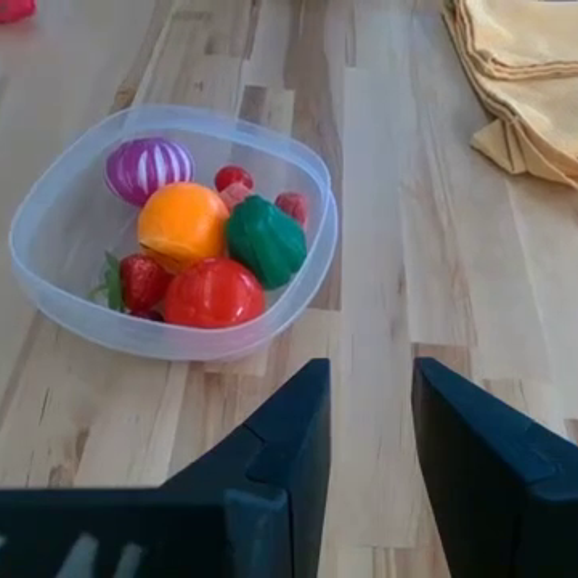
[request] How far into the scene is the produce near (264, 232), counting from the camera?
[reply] 29.5 cm.
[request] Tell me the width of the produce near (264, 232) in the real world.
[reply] 5.0 cm.
